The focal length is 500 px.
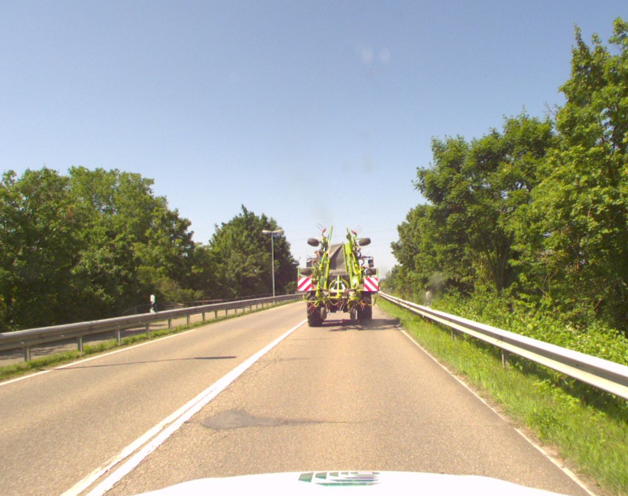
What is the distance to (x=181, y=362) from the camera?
9.98 metres

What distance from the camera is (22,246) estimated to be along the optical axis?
18.8 meters

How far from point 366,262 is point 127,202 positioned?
4653cm

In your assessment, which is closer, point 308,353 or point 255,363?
point 255,363

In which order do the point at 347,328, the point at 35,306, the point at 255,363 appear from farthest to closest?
1. the point at 35,306
2. the point at 347,328
3. the point at 255,363

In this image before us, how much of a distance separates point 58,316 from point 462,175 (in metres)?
17.3

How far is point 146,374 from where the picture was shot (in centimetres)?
871

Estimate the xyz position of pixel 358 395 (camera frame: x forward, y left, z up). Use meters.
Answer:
(6.59, -0.61, -1.96)

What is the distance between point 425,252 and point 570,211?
92.6 feet

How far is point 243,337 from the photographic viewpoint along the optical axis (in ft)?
48.2

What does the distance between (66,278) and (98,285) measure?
350cm

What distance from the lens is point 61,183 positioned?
20.1 metres

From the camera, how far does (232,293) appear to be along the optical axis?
47.8 metres

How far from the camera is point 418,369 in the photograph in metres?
8.43

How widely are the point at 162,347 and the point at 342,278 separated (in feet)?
23.5

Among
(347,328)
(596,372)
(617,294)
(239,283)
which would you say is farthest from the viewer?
(239,283)

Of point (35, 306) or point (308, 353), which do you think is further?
point (35, 306)

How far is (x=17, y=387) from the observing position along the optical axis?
783cm

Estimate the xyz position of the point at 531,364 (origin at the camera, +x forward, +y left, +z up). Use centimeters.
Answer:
(730, -328, -173)

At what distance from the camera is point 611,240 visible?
42.4 ft

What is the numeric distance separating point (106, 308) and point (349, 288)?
13270mm

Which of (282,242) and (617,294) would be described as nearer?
(617,294)

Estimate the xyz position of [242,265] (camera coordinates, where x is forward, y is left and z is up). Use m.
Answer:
(54.79, 7.66, -2.02)
